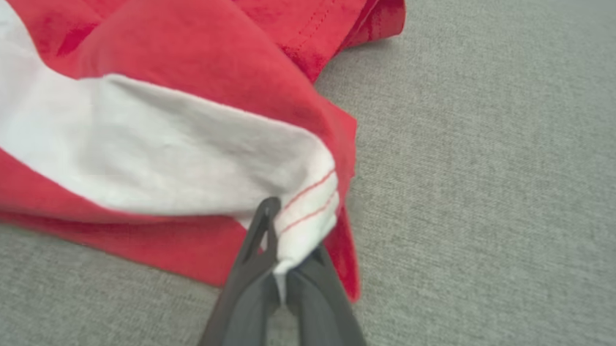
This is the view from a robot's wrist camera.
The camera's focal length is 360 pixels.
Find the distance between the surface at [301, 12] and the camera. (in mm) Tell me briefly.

The camera is separated from the surface at [301, 12] by 154 mm.

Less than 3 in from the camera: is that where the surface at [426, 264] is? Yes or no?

No.

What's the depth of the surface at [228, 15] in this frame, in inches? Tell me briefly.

Relative to the camera, the surface at [228, 15] sits at a depth of 3.8 in.

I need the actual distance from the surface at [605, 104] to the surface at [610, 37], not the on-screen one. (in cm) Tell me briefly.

The 3D distance between the surface at [605, 104] and the surface at [610, 37] comes to 9.9 cm.

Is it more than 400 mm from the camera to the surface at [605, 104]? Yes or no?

No.

